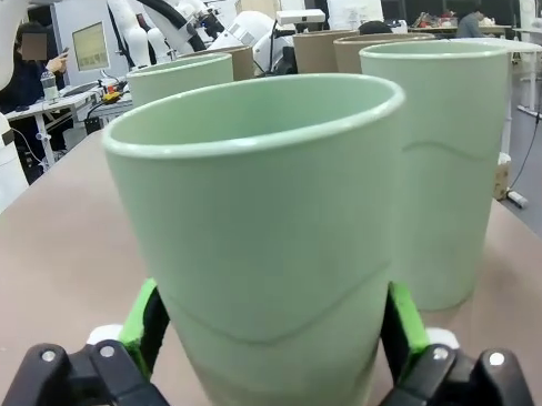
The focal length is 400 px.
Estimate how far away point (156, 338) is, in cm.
10.9
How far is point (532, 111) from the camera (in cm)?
346.8
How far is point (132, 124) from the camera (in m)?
0.112
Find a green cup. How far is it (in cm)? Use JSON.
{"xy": [154, 82], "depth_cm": 28.1}
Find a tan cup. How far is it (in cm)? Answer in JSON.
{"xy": [348, 47], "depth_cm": 29.7}
